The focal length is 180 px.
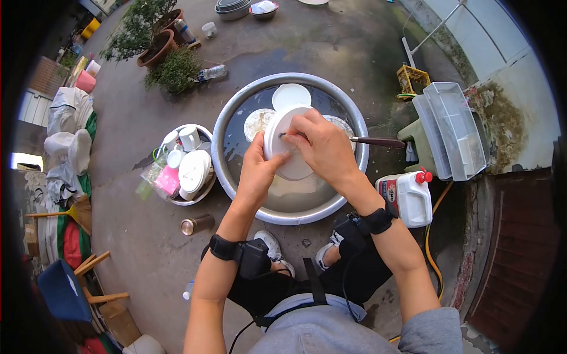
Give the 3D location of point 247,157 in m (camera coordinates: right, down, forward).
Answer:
(-0.065, -0.040, 0.283)

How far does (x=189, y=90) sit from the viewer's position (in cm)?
77.0

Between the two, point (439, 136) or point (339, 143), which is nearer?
point (339, 143)

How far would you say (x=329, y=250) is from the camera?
23.97 inches

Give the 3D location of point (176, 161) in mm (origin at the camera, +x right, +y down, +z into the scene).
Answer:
(-428, -81, 596)

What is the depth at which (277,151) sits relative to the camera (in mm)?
306

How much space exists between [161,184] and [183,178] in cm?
11.7

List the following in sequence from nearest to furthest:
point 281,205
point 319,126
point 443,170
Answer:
point 319,126 < point 443,170 < point 281,205

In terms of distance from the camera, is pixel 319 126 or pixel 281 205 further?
pixel 281 205

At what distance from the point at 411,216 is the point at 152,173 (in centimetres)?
94.8

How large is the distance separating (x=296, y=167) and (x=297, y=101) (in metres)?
0.41

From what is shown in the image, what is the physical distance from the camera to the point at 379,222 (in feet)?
0.78

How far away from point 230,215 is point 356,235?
0.20m

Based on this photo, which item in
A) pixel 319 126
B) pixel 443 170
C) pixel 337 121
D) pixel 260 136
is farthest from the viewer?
pixel 337 121

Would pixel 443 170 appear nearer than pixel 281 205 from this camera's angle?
Yes

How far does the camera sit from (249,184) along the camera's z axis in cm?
26.2

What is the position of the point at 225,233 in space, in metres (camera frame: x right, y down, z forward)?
(-0.098, 0.079, 0.263)

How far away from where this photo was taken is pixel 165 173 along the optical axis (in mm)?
613

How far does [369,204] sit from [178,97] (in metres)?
1.01

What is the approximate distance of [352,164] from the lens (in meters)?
0.25

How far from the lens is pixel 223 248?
0.26 metres

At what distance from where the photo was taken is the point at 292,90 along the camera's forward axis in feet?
2.05

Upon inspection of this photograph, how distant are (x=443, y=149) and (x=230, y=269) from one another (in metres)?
0.67
